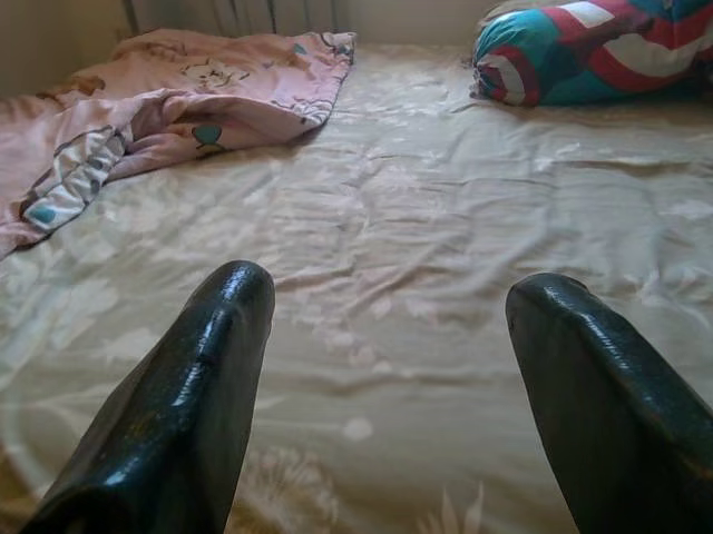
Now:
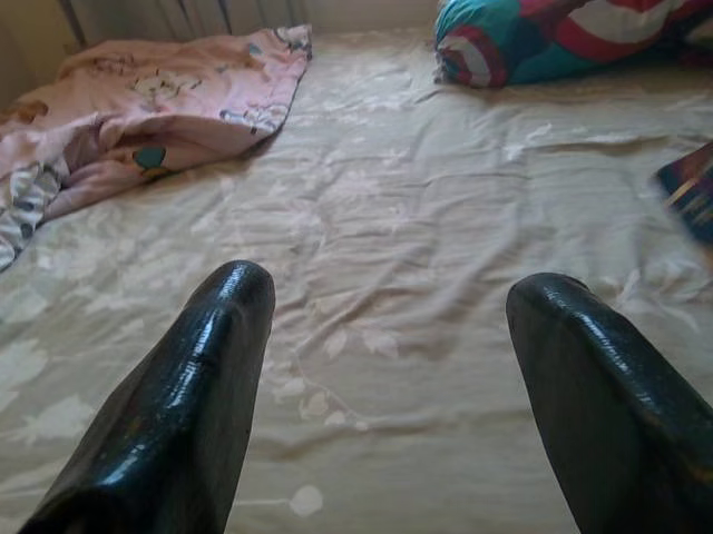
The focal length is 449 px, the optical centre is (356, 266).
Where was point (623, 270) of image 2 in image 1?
[643, 271]
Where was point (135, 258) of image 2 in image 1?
[194, 220]
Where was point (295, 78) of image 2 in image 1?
[338, 79]
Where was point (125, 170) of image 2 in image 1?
[183, 143]
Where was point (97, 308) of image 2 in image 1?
[161, 258]
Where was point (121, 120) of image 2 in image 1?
[184, 97]
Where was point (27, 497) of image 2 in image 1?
hidden
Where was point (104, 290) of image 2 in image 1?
[167, 244]
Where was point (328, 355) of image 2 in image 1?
[374, 316]
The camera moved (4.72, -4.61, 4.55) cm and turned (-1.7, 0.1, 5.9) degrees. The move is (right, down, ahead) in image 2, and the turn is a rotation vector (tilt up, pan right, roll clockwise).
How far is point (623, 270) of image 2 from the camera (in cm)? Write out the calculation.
Same point in image 1: (643, 271)
Lens distortion: small
Corrected for the turn = (643, 271) rotated by (1.7, -0.1, -5.9) degrees = (641, 228)
Disparity in y = 228 - 270 = -42 px
Pixels from centre = 228 - 266 = -38 px
Depth = (focal length * move down - pixels from centre * move ahead) / disparity = (449 * (-4.61) - (-38) * 4.55) / (-42) = (-2069.89 - (-172.9)) / (-42) = -1896.99 / (-42) = 45.2 cm
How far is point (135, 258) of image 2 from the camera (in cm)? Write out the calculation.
Same point in image 1: (194, 220)
Lens distortion: small
Corrected for the turn = (194, 220) rotated by (1.7, -0.1, -5.9) degrees = (188, 224)
Disparity in x = 188 - 135 = 53 px
Pixels from centre = 188 - 356 = -168 px
Depth = (focal length * move right - pixels from centre * move ahead) / disparity = (449 * 4.72 - (-168) * 4.55) / 53 = (2119.28 - (-764.4)) / 53 = 2883.68 / 53 = 54.4 cm
